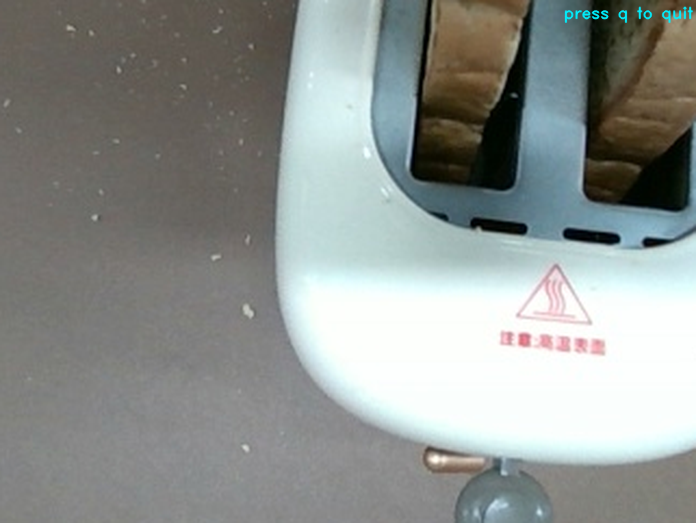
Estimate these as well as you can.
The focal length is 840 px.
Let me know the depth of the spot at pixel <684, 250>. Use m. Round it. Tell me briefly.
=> About 0.19 m from the camera.
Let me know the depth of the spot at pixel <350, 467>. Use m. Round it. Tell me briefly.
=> Around 0.35 m.
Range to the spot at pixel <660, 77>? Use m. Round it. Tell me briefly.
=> Estimated at 0.17 m.
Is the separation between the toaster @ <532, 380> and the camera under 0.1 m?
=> No.
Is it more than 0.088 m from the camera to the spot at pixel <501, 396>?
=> Yes.
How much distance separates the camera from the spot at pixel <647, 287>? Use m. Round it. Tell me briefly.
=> It's 0.19 m away.
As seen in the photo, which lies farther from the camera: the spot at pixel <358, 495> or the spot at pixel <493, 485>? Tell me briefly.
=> The spot at pixel <358, 495>.
